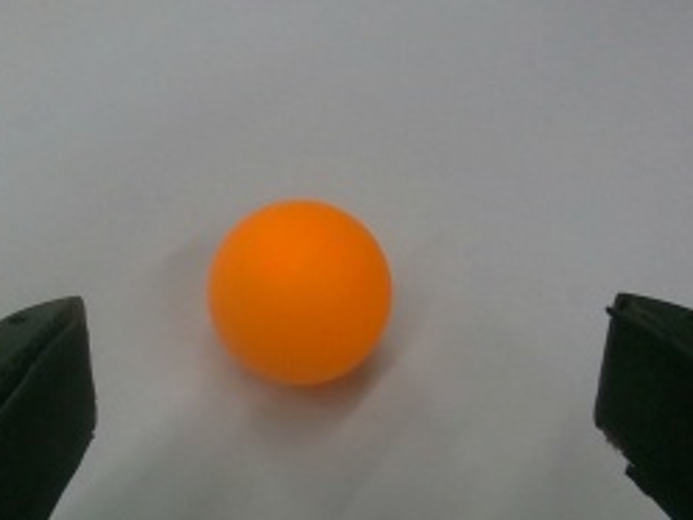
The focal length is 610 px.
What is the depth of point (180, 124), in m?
0.186
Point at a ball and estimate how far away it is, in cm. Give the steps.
Position in the image: (300, 289)
Edge pixels: (300, 199), (300, 387)
Apparent size = 387 - 199 = 188 px
Actual size ≈ 3.9 cm
Distance from the camera = focal length · actual size / apparent size = 610 · 3.9 / 188 = 12.7 cm
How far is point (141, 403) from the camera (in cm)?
13.6
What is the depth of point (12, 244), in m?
0.154
